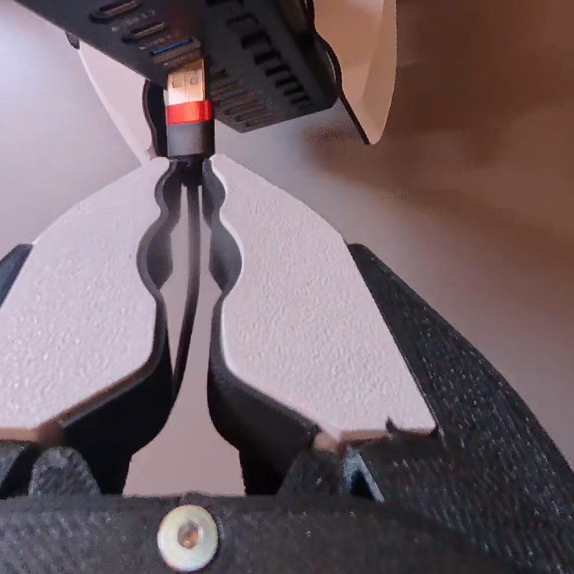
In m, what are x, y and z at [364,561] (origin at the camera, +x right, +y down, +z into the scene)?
(0.006, 0.026, 0.056)

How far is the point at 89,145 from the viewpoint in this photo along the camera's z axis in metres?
0.258

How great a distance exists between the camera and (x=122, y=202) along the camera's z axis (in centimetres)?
10.0

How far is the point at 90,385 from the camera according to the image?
2.69 inches

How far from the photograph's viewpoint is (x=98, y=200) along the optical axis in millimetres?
99

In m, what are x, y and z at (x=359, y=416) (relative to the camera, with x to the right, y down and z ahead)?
(0.008, 0.016, 0.073)

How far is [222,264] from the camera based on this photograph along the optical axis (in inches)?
3.99

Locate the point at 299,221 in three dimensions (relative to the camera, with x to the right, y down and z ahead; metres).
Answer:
(0.002, -0.014, 0.103)

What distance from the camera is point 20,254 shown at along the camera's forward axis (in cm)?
8.5

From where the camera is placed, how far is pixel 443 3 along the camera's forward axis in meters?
0.235

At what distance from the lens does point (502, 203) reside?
25.4cm

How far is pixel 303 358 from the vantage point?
7.8 cm
